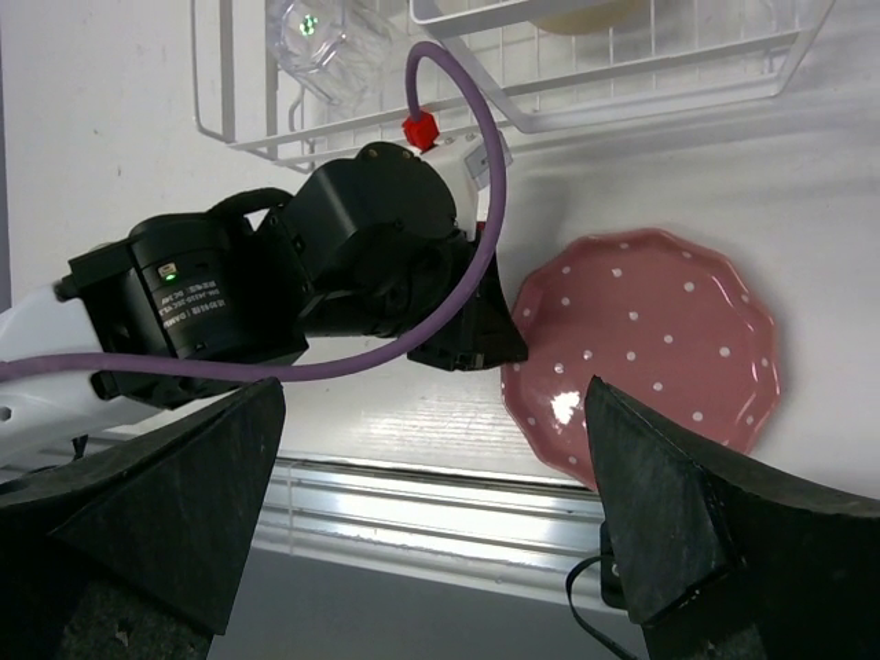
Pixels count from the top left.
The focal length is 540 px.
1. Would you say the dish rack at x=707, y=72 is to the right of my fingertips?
Yes.
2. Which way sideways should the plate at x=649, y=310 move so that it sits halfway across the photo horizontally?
Left.
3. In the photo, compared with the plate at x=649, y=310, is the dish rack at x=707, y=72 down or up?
Up.
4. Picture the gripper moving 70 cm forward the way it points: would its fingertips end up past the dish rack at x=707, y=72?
Yes.
